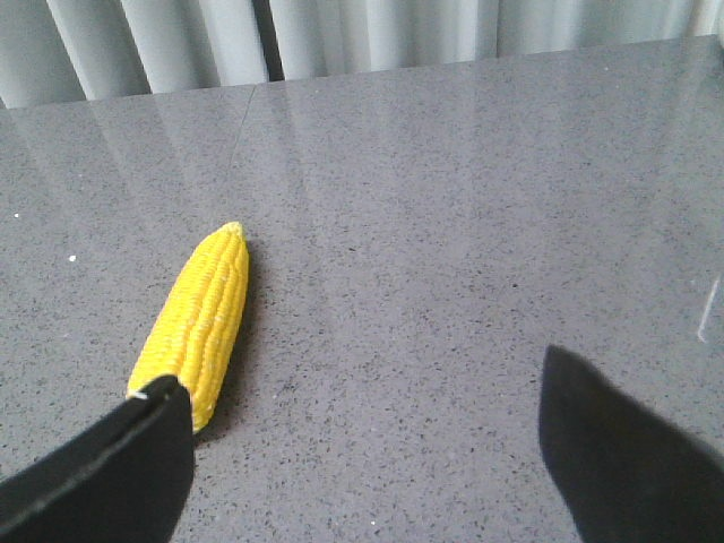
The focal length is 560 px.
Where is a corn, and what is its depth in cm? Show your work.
Pixel: (189, 344)
Opposite edges: (165, 304), (235, 336)
Span in the image = √((235 - 165)² + (336 - 304)²) = 77 px
Real span ≈ 4.6 cm
Distance from the camera = focal length · real span / span in the image = 560 · 4.6 / 77 = 33.5 cm
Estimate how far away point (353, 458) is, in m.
0.298
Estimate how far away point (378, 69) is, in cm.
71.9
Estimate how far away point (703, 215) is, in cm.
42.5
